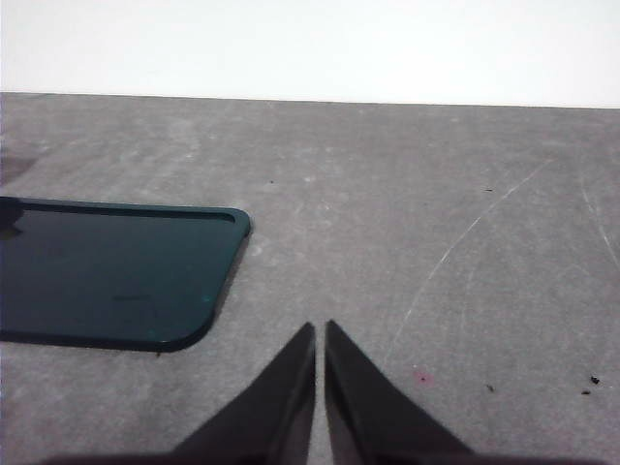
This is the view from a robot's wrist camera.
Prompt: Work out how far the spot at pixel column 493, row 107 is from the camera's viewpoint. Report lengths in millimeters. Number only.
Response: 673

Prompt: how far behind the spot at pixel column 44, row 435, depth-wise, is the spot at pixel column 563, row 294 (millimeters)? Number only.
Response: 90

Prompt: What's the 3D distance the spot at pixel column 563, row 294 to the spot at pixel column 44, row 435 (millimeters)? Number only.
Response: 330

Prompt: From the viewpoint of this shot, is the spot at pixel column 73, row 201 under 630mm away? Answer yes or no.
Response: yes

Prompt: How far away from the viewer does the spot at pixel column 151, row 52 sit (millimeters)? Number only.
Response: 672

Prompt: Let me know the depth of the spot at pixel column 319, row 112. Report lengths in millimeters. Number only.
Response: 645

Prompt: the depth at the spot at pixel column 328, row 87 (millimeters)? Number only.
Response: 675

Prompt: From the spot at pixel column 328, row 87, how far is the spot at pixel column 319, row 112 (millimeters)? Number only.
Response: 58

